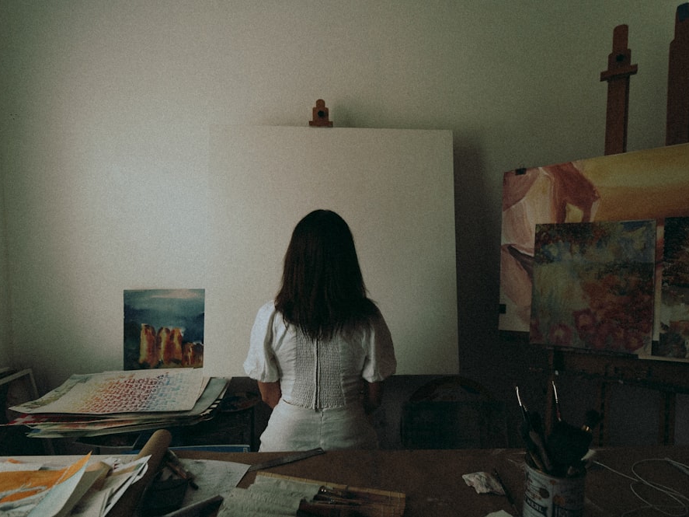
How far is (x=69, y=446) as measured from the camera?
6.37ft

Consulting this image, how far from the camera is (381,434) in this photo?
204 cm

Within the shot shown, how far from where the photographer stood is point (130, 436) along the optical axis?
156 centimetres

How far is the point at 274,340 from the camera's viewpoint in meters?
1.25

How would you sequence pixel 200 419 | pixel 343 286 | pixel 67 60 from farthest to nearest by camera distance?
pixel 67 60 → pixel 200 419 → pixel 343 286

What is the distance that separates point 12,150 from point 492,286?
7.81 ft

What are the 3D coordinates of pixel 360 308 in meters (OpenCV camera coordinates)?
(0.05, 0.15, 1.27)

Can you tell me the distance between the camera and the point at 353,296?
1.26 m

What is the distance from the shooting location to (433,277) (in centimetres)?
188

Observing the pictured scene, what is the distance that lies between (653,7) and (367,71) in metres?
1.45

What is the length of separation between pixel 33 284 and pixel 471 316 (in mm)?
2122

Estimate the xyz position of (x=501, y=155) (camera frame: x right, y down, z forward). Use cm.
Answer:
(79, -52, 210)

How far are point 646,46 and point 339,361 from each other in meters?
2.19

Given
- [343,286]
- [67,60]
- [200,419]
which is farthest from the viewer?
[67,60]

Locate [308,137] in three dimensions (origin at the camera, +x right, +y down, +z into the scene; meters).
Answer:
(-0.16, -0.54, 1.84)

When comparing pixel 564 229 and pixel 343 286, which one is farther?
pixel 564 229

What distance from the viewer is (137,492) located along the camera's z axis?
799 mm

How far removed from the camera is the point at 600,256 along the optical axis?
1.64 meters

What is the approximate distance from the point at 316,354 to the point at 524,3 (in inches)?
78.3

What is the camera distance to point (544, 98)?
6.87 ft

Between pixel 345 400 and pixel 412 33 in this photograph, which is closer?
pixel 345 400

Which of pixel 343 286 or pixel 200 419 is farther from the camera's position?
pixel 200 419

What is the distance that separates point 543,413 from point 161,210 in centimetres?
217
